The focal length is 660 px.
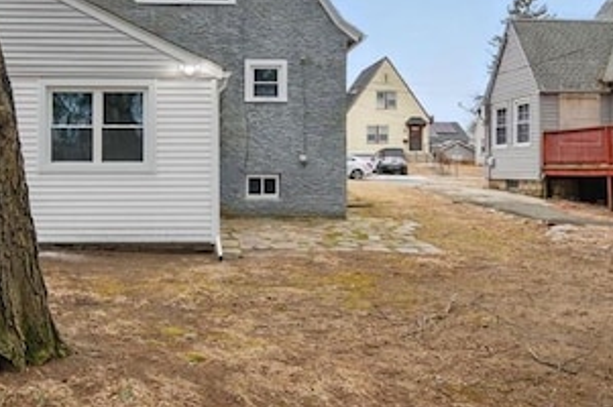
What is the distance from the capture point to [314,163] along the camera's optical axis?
45.9 feet

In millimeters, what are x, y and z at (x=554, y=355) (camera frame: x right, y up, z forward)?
(1820, -1127, 5345)

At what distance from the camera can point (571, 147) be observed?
17965 millimetres

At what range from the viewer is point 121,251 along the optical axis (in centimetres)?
930

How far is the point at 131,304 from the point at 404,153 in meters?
36.8

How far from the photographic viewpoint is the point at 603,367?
5128 millimetres

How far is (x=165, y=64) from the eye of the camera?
30.3 feet

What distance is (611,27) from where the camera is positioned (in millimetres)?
21720

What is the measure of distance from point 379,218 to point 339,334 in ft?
29.0

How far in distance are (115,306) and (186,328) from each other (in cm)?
98

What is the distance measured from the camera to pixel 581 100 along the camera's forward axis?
66.7 ft

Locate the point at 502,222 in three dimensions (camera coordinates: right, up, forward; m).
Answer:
(3.82, -0.36, 14.00)

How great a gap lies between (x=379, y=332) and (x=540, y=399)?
60.0 inches

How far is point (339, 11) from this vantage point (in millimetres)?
14102

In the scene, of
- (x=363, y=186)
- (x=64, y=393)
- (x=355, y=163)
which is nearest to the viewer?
(x=64, y=393)

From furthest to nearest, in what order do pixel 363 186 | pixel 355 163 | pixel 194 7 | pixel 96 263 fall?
pixel 355 163, pixel 363 186, pixel 194 7, pixel 96 263

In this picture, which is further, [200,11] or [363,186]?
[363,186]

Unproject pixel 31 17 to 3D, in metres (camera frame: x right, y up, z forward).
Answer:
(-3.94, 2.67, 8.83)

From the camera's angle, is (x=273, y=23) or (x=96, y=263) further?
(x=273, y=23)

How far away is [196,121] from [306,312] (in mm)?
4247

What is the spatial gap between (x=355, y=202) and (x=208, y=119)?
835 cm

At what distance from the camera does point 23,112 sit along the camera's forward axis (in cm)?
889

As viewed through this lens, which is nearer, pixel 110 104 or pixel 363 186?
pixel 110 104
